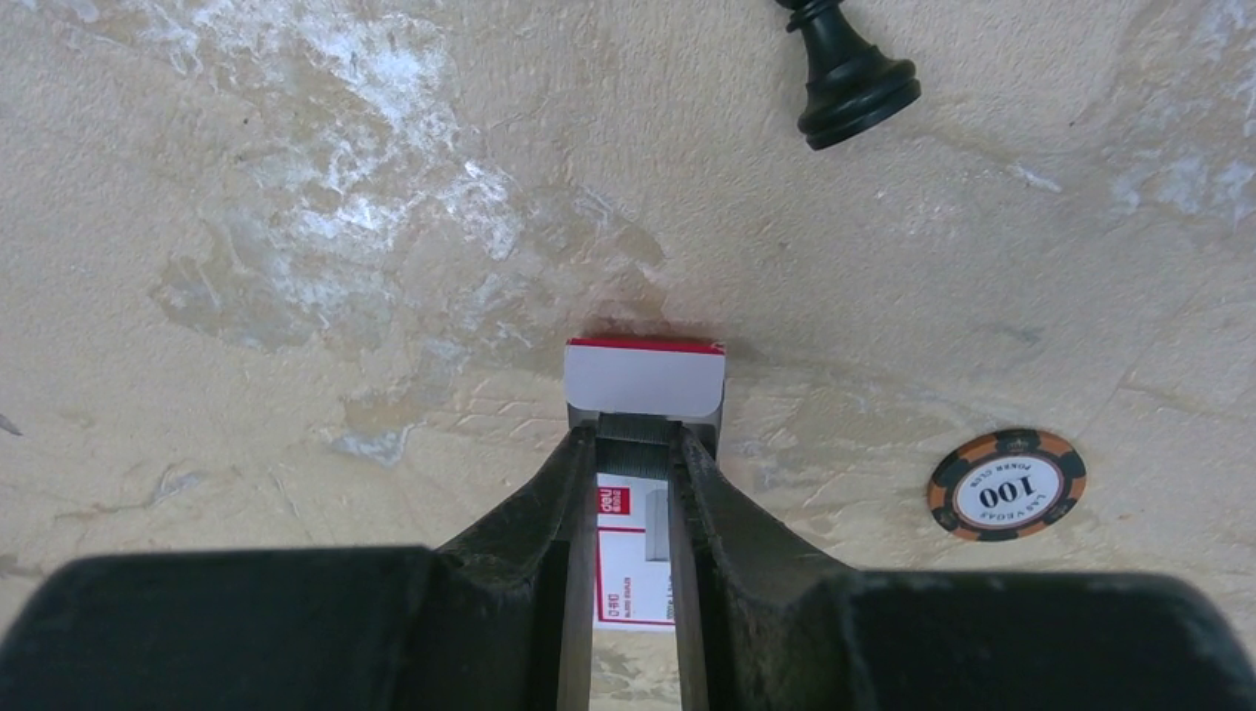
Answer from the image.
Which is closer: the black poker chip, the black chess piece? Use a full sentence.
Of the black chess piece and the black poker chip, the one nearer the lens is the black chess piece.
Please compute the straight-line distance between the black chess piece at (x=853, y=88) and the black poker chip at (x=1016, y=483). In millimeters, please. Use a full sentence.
The direct distance between the black chess piece at (x=853, y=88) and the black poker chip at (x=1016, y=483) works out to 121 millimeters.
